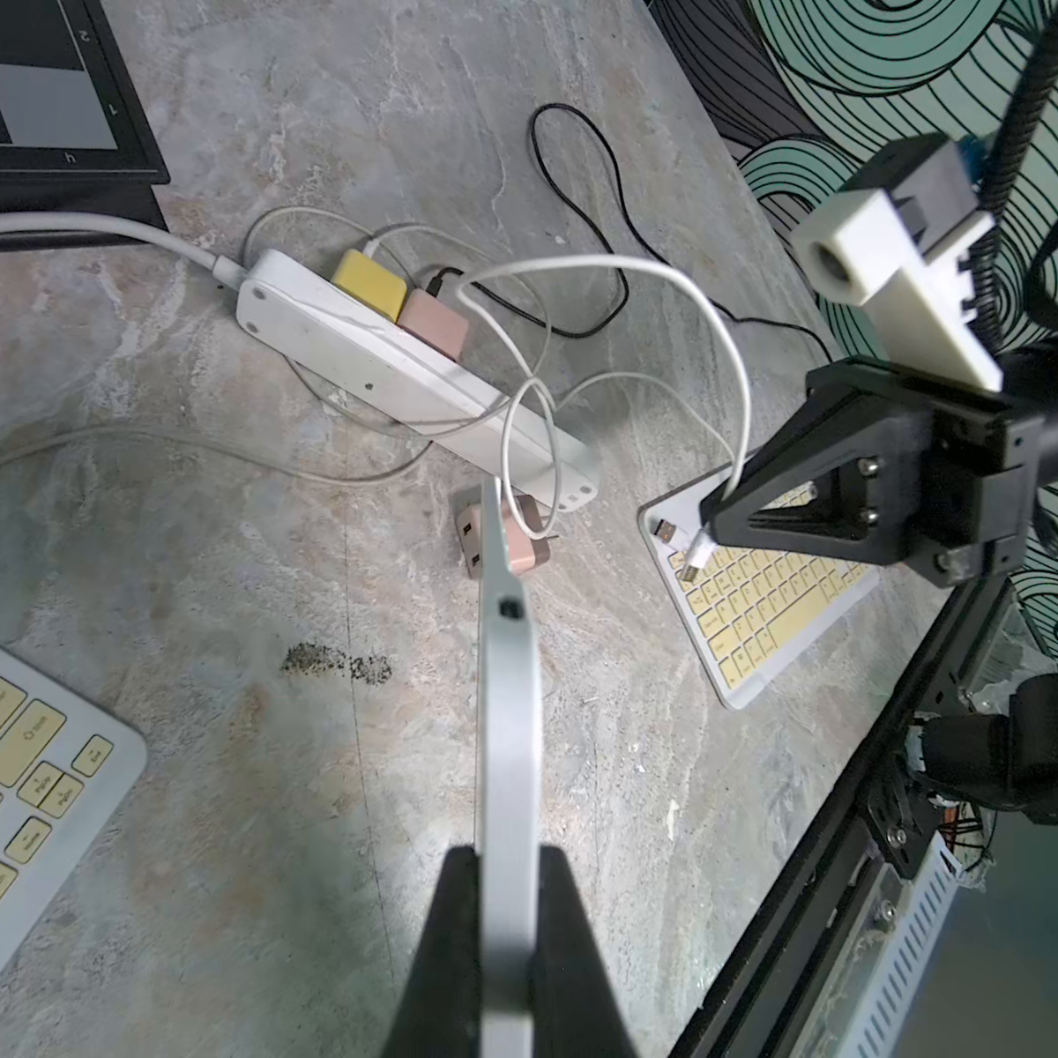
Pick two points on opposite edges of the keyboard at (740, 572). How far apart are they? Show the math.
Physical size ≈ 16.4 cm
Opposite edges: (668, 494), (808, 646)
Apparent size = √((808 - 668)² + (646 - 494)²) = 207 px
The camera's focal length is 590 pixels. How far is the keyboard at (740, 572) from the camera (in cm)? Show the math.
Depth = focal length · physical size / apparent size = 590 · 16.4 / 207 = 46.7 cm
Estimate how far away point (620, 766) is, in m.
0.37
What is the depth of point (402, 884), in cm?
29.2
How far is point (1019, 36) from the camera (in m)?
0.51
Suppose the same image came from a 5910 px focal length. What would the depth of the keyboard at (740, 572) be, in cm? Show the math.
Depth = focal length · physical size / apparent size = 5910 · 16.4 / 207 = 468.2 cm
